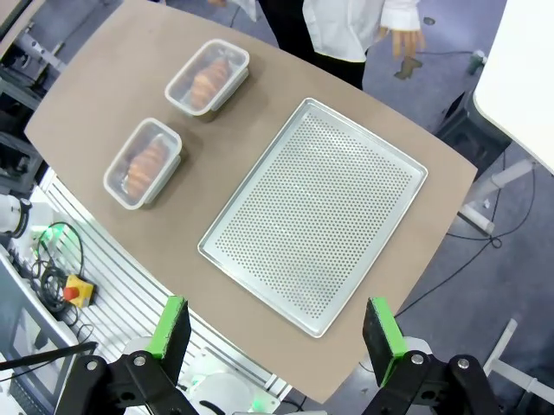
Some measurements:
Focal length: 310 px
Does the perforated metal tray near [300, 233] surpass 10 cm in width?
Yes
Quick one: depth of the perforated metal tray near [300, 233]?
61.7 cm
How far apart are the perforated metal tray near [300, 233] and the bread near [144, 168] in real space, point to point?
37.1 cm
